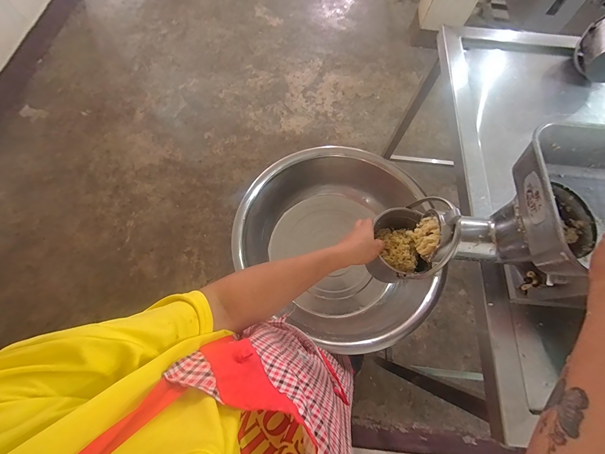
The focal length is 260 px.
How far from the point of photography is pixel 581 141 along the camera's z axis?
333 mm

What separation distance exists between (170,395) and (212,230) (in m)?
1.266

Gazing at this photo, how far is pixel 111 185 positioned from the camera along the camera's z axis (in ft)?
4.761

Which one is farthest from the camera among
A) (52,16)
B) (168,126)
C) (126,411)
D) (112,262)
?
(52,16)

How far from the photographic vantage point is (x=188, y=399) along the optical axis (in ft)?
0.681

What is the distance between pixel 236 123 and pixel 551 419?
1758 mm

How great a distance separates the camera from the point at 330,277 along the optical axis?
2.873 ft

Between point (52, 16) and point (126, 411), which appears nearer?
point (126, 411)

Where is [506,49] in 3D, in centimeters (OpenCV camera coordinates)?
(62.8, -54.8, 78.6)

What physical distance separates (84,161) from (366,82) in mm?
1884

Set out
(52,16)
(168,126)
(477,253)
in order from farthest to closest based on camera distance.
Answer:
(52,16) > (168,126) > (477,253)

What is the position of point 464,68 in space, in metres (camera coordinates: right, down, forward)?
(0.488, -0.477, 0.770)

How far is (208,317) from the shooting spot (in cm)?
31.0

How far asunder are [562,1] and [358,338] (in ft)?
7.027

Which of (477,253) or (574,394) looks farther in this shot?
(477,253)

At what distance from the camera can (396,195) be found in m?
0.859

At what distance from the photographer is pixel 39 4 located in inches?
63.46

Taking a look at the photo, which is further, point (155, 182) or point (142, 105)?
point (142, 105)

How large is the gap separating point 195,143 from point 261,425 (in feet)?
5.392

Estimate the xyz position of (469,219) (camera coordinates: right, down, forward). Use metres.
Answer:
(0.284, -0.013, 0.436)

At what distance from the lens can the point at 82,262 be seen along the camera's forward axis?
137.8 centimetres

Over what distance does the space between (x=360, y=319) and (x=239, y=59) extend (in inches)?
73.00

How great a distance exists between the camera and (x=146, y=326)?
250 millimetres
